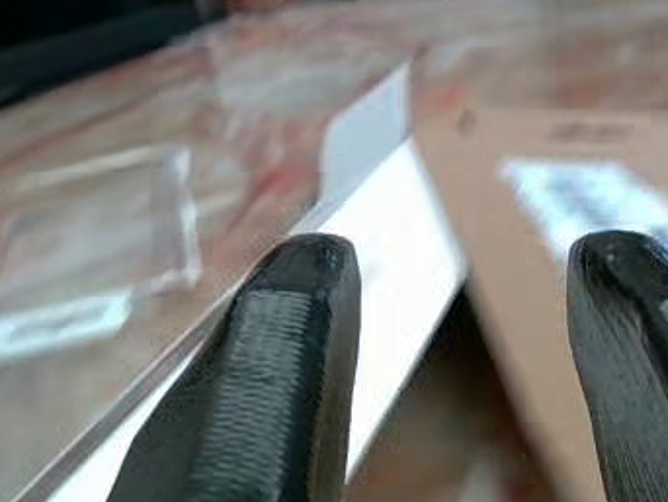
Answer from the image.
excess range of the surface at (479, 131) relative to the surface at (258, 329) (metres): 0.281
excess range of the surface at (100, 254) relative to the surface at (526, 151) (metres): 0.066
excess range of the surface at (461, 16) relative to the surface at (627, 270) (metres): 0.732
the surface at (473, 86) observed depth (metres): 0.561
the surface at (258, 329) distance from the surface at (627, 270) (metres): 0.038
